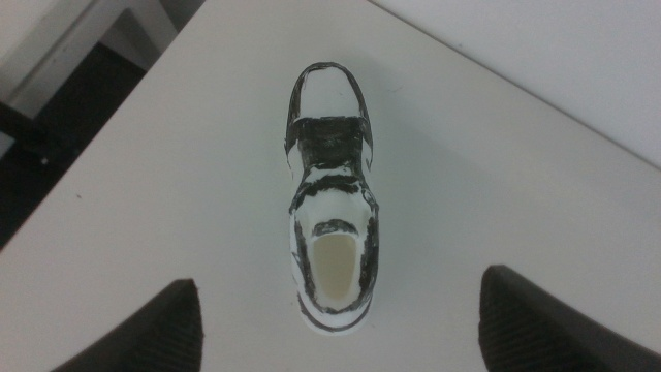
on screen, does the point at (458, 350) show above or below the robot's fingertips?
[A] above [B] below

B

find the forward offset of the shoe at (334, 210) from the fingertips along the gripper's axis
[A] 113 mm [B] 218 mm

A

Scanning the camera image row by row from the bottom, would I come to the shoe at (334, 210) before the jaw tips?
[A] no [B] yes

A

